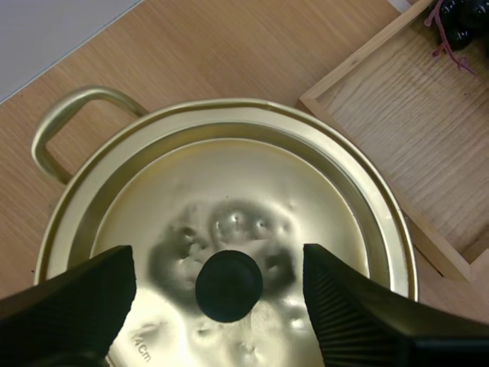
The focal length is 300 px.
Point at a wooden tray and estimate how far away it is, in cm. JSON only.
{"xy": [415, 112], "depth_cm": 21.5}
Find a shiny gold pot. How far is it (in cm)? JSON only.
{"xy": [201, 179], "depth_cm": 14.3}
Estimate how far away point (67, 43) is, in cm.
22.3
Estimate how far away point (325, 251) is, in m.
0.104
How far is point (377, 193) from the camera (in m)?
0.141
